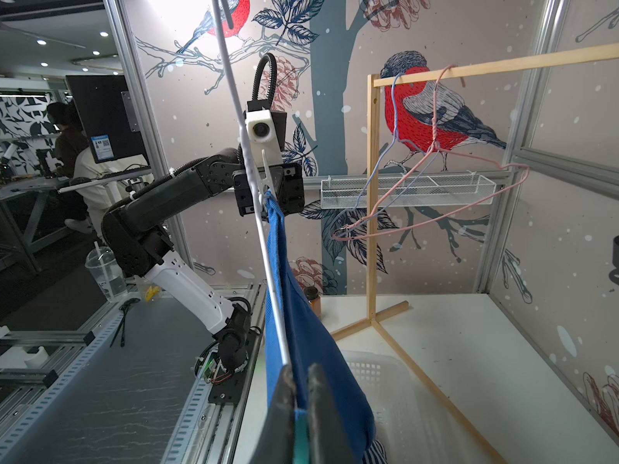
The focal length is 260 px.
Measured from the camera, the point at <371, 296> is 28.7 inches away.
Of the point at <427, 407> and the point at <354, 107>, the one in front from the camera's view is the point at <427, 407>.
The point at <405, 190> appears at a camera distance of 29.5 inches.
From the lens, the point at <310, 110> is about 28.4 inches away.
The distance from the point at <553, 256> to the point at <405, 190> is 15.1 inches.
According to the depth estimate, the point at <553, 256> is 26.6 inches from the camera.
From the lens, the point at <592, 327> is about 23.3 inches away.
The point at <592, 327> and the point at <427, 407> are 15.5 inches apart.
